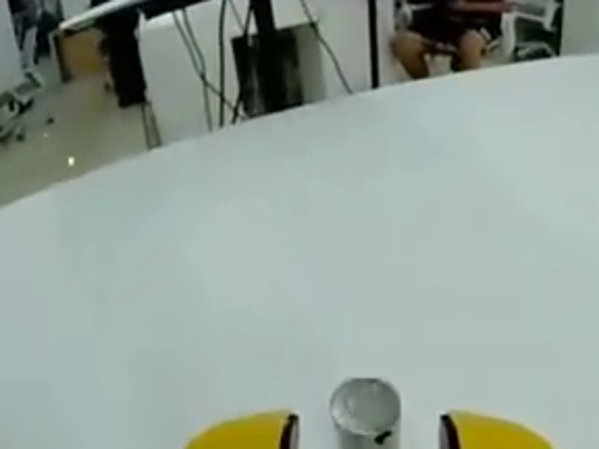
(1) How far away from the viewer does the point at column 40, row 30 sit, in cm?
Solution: 395.5 cm.
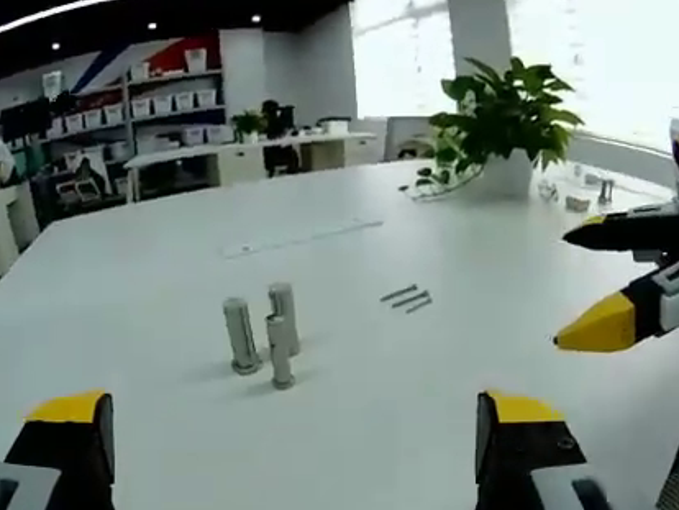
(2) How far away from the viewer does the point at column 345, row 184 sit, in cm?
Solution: 99.7 cm.
